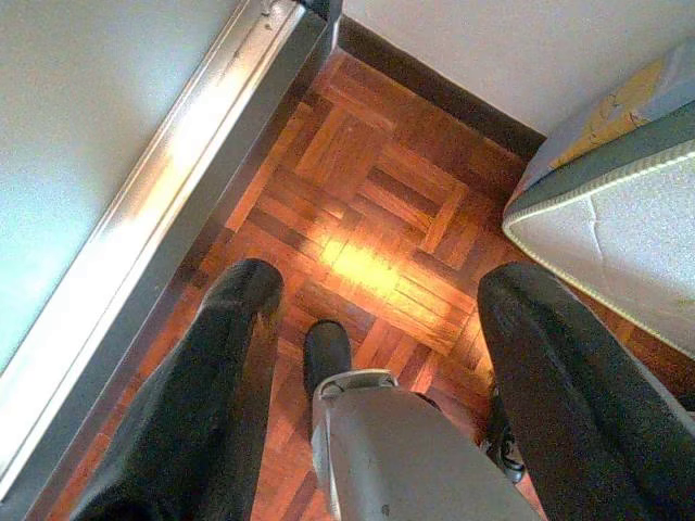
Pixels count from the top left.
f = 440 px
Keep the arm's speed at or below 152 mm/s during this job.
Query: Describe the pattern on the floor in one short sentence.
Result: The floor has small wooden strips set in squares that alternate in direction.
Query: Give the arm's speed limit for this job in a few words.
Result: 152 mm/s
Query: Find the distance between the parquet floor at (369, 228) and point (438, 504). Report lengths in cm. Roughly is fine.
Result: 54
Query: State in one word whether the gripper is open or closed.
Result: Open
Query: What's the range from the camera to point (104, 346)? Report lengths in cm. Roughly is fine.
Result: 53
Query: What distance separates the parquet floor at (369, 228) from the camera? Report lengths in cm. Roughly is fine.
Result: 67
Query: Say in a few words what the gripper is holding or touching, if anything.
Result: Nothing
